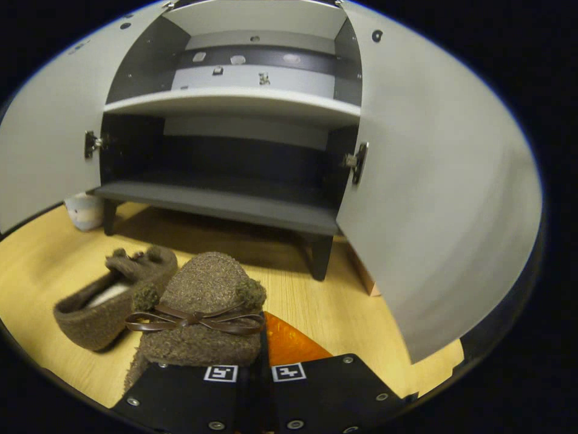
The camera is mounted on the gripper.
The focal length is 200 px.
Q: Of the surface at 314,327 and the surface at 152,279, which one is farther from the camera?
A: The surface at 314,327.
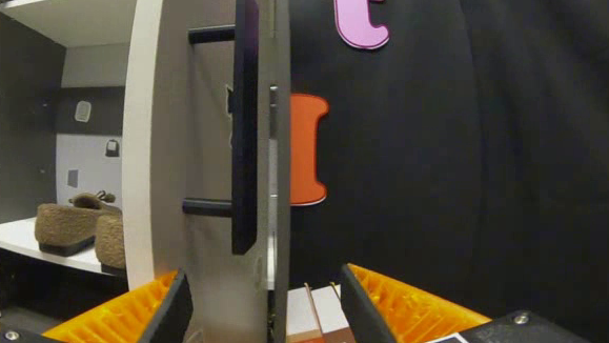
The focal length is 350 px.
Q: Of the surface at 372,129 and the surface at 65,287, which one is farther from the camera?
A: The surface at 372,129.
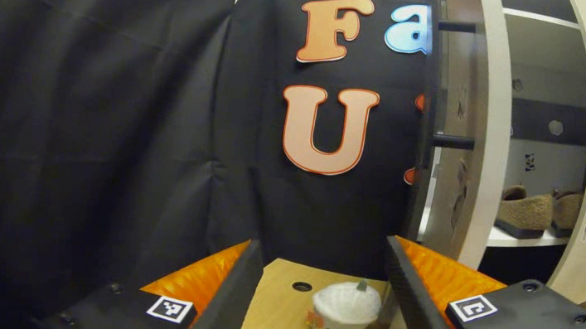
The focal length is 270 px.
Q: Of the surface at 124,271 and the surface at 294,16, which one is farther from the camera?
A: The surface at 294,16.
